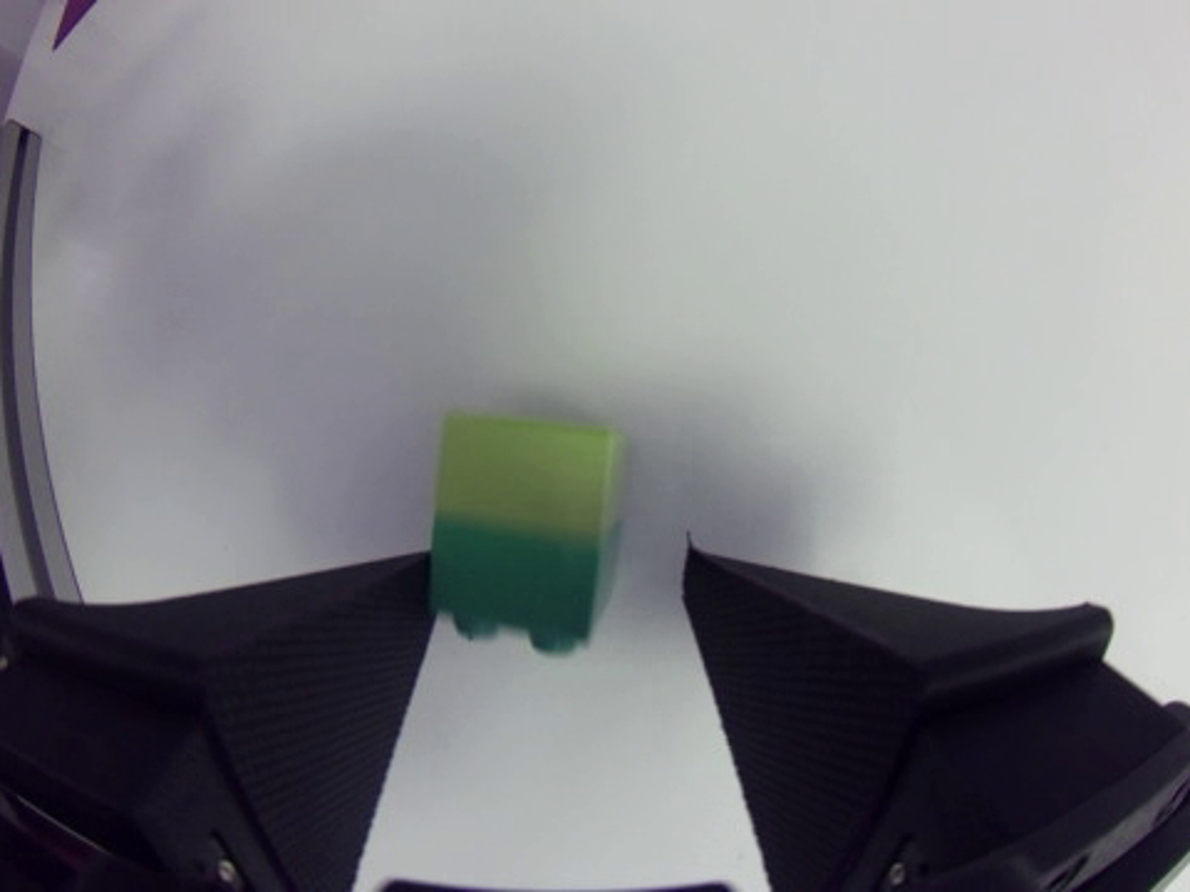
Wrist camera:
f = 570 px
the green brick z distance from camera:
103 mm.
the green brick_width:
34 mm.
